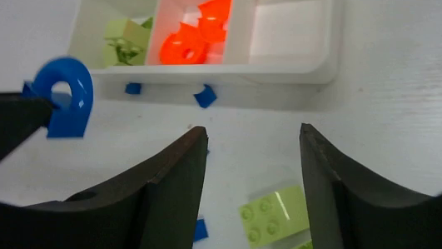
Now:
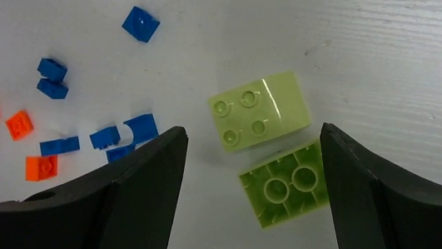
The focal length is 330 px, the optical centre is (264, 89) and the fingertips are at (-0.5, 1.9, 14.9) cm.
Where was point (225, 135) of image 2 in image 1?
[250, 235]
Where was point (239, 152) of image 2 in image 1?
out of view
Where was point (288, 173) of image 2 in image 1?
out of view
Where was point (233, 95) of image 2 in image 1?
[255, 204]
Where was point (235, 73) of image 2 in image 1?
[261, 186]
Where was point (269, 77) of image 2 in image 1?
[280, 190]
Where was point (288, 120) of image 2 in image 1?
[294, 223]
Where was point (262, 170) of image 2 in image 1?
out of view
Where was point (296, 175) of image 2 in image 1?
out of view
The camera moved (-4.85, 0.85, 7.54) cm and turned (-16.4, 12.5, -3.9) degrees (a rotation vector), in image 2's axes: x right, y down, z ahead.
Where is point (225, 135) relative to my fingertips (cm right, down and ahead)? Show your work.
In image 1: (250, 235)
Lens distortion: small
Without the rotation = (250, 235) rotated by (16.4, -12.5, 3.9) degrees = (173, 131)
Parallax in x = 173 - 225 = -52 px
Pixels from centre = 173 - 264 = -91 px
Depth = (focal length * move right - pixels from centre * move ahead) / parallax = (330 * (-4.85) - (-91) * 7.54) / (-52) = (-1600.5 - (-686.14)) / (-52) = -914.36 / (-52) = 17.6 cm
Right of the camera = (x - centre x) * depth / focal length = (225 - 264) * 17.6 / 330 = -2.1 cm
Down from the camera = (y - centre y) * depth / focal length = (135 - 89) * 17.6 / 330 = 2.5 cm
From the fingertips = (right, down, depth) - fingertips = (-2.1, 2.5, 17.6) - (-0.5, 1.9, 14.9) = (-1.6, 0.6, 2.7) cm
Between the fingers? no
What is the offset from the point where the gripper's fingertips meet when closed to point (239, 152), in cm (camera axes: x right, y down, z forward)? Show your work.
In image 1: out of view, so can't triangulate
Depth by eye: about 19.5 cm
Right of the camera = (x - centre x) * depth / focal length = (239 - 264) * 19.5 / 330 = -1.5 cm
Down from the camera = (y - centre y) * depth / focal length = (152 - 89) * 19.5 / 330 = 3.7 cm
From the fingertips = (right, down, depth) - fingertips = (-1.5, 3.7, 19.5) - (-0.5, 1.9, 14.9) = (-1.0, 1.8, 4.6) cm
Between the fingers? no
